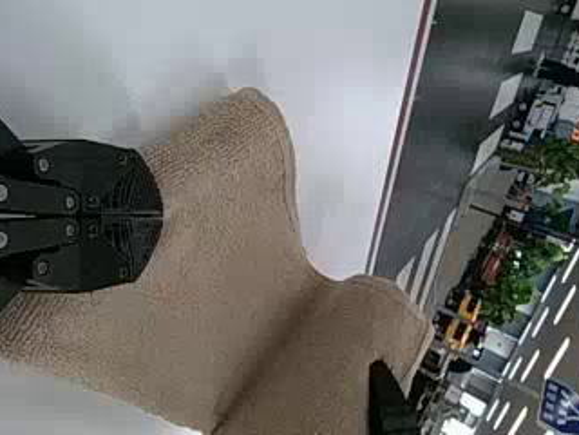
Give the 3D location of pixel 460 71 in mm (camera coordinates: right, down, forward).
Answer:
(1649, -1407, 3738)

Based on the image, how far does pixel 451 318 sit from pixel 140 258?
910.9 cm

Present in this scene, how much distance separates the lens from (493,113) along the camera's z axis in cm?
591.7

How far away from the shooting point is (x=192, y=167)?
0.673 feet

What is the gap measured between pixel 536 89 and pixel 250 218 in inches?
426.29

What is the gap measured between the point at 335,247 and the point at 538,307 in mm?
11930

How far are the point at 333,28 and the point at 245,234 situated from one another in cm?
18.1

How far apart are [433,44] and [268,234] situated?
3171mm

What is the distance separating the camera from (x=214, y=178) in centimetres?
21.3

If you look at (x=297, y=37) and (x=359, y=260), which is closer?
(x=297, y=37)

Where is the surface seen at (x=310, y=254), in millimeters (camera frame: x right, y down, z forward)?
(22, 39, 415)

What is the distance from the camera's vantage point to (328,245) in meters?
0.443

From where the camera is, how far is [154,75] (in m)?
0.210

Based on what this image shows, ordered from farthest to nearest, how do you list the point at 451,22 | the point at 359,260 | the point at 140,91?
the point at 451,22
the point at 359,260
the point at 140,91

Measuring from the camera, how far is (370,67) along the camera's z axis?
0.369 metres

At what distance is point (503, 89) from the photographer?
5.901 metres

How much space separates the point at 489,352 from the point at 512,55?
8113 millimetres

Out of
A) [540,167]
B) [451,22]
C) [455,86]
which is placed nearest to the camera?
[451,22]

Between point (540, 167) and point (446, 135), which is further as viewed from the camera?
point (540, 167)

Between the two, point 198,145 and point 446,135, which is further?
point 446,135

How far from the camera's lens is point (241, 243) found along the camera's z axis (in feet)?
0.814

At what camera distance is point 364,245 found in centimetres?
53.5

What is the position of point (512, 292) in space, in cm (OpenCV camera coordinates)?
(545.9, 183.7, 947.0)
